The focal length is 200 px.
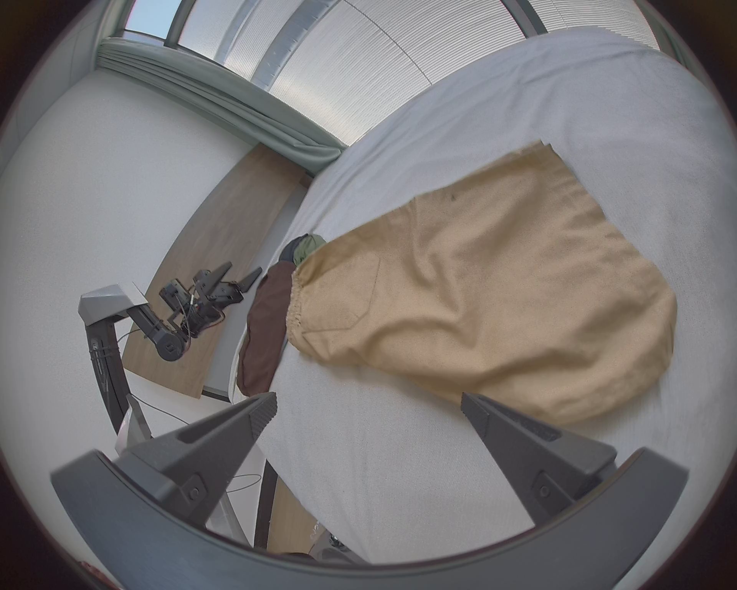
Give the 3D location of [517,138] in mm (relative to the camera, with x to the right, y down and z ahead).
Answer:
(215, -226, 193)

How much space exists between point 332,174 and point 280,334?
830 mm

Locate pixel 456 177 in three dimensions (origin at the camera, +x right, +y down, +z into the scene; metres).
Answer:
(0.134, -0.177, 0.256)

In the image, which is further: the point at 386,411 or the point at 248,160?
the point at 248,160

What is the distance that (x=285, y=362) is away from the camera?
1.333ft

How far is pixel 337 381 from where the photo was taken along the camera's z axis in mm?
263

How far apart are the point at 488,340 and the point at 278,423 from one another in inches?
15.40

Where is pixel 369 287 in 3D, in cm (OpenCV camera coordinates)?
(0.2, -1.1, 26.1)

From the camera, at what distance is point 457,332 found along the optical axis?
0.462 feet

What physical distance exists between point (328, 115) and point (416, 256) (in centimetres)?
129.0

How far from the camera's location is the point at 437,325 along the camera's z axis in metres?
0.154

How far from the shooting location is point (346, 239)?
328 millimetres

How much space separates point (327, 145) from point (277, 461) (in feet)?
4.830

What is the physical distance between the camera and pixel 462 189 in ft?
0.691

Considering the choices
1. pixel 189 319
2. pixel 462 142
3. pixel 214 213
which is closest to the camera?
pixel 462 142

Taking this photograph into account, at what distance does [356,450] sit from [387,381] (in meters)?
0.089

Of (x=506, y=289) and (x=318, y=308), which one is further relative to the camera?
(x=318, y=308)

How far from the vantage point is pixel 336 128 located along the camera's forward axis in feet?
3.308

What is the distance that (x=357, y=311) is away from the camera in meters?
0.248

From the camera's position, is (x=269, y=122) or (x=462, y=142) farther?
(x=269, y=122)

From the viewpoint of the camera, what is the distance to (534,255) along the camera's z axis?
5.42 inches

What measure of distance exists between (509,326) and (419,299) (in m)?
0.084

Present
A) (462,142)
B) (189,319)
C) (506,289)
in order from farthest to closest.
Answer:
(189,319) → (462,142) → (506,289)
